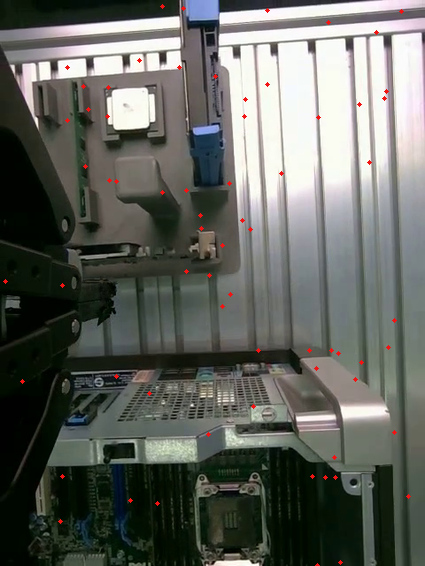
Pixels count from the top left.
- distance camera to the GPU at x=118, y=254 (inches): 11.8
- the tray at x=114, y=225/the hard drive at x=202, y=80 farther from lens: tray
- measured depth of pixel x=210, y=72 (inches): 8.6
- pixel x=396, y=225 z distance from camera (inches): 14.5
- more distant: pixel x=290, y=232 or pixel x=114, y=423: pixel x=290, y=232
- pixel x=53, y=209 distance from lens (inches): 3.7
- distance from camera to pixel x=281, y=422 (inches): 9.0
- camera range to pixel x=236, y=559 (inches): 14.2
